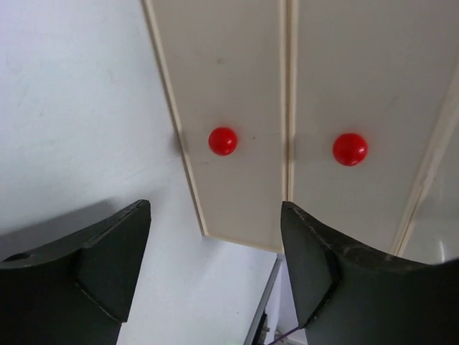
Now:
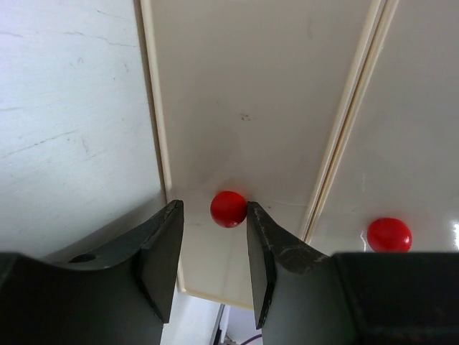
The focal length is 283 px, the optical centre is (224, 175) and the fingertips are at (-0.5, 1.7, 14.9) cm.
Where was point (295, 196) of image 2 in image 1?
[271, 124]
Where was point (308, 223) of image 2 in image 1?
[286, 147]
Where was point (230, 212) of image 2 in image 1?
[224, 143]
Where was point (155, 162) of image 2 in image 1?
[166, 110]
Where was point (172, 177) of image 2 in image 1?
[181, 121]
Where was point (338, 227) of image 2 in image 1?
[309, 148]
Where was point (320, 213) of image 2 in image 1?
[293, 137]
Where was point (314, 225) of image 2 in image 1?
[291, 149]
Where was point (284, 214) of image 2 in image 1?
[267, 143]
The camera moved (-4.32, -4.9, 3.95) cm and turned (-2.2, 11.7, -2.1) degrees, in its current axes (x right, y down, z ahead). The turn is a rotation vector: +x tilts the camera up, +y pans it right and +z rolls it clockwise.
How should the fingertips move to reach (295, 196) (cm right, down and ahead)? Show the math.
Same point in image 1: (271, 124)
Lens distortion: small
Corrected for the turn = (271, 124) rotated by (2.2, -11.7, 2.1) degrees = (215, 114)
Parallax in y = 114 - 196 = -82 px
Pixels from centre = 114 - 175 = -61 px
Depth = (focal length · move down - pixels from centre · move ahead) / parallax = (283 · (-4.9) - (-61) · 3.95) / (-82) = (-1386.7 - (-240.95)) / (-82) = -1145.75 / (-82) = 14.0 cm
Right of the camera = (x - centre x) · depth / focal length = (295 - 224) · 14.0 / 283 = 3.5 cm
Down from the camera = (y - centre y) · depth / focal length = (196 - 175) · 14.0 / 283 = 1.0 cm
Offset = (right, down, depth) - fingertips = (3.5, 1.0, 14.0) - (-0.5, 1.7, 14.9) = (4.0, -0.7, -0.9) cm
Between the fingers? maybe
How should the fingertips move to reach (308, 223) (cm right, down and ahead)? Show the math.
Same point in image 1: (286, 147)
Lens distortion: small
Corrected for the turn = (286, 147) rotated by (2.2, -11.7, 2.1) degrees = (229, 138)
Parallax in y = 138 - 223 = -85 px
Pixels from centre = 138 - 175 = -37 px
Depth = (focal length · move down - pixels from centre · move ahead) / parallax = (283 · (-4.9) - (-37) · 3.95) / (-85) = (-1386.7 - (-146.15)) / (-85) = -1240.55 / (-85) = 14.6 cm
Right of the camera = (x - centre x) · depth / focal length = (308 - 224) · 14.6 / 283 = 4.3 cm
Down from the camera = (y - centre y) · depth / focal length = (223 - 175) · 14.6 / 283 = 2.5 cm
Offset = (right, down, depth) - fingertips = (4.3, 2.5, 14.6) - (-0.5, 1.7, 14.9) = (4.8, 0.8, -0.3) cm
Between the fingers? maybe
